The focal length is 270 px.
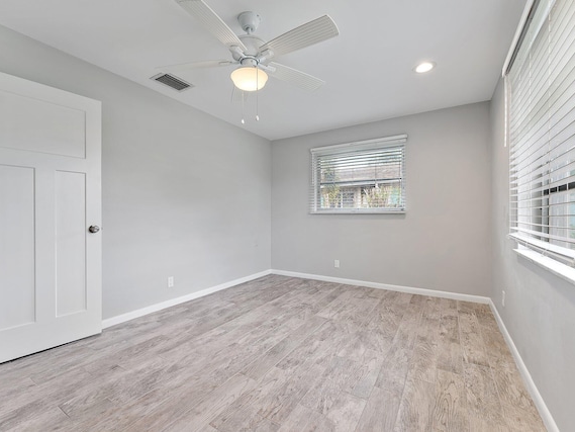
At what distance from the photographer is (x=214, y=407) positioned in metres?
1.57

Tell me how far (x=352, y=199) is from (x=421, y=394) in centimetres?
296

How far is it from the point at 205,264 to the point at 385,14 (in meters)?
3.27

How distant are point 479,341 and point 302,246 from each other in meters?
2.77

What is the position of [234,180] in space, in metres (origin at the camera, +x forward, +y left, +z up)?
(4.25, 0.83, 0.55)

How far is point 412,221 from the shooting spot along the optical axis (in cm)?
387

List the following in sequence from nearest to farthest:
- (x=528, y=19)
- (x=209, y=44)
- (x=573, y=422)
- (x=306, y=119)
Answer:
(x=573, y=422) → (x=528, y=19) → (x=209, y=44) → (x=306, y=119)

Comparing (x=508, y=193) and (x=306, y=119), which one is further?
(x=306, y=119)

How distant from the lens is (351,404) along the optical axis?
5.33 feet

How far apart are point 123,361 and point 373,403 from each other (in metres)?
1.78

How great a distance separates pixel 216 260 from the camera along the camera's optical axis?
12.8 feet

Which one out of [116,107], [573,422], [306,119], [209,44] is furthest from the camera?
[306,119]

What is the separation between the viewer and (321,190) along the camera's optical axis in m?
4.65

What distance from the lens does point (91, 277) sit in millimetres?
2383

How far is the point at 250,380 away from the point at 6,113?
2.60 m

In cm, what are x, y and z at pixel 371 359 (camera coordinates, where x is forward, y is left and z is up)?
(212, -63, -109)

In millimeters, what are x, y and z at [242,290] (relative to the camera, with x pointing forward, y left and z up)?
(3910, 663, -1074)

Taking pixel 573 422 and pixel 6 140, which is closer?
pixel 573 422

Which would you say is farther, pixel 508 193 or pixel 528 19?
pixel 508 193

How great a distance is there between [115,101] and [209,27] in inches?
66.4

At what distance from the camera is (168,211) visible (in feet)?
10.6

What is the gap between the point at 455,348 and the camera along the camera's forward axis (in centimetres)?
231

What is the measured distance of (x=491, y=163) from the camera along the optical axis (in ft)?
10.9
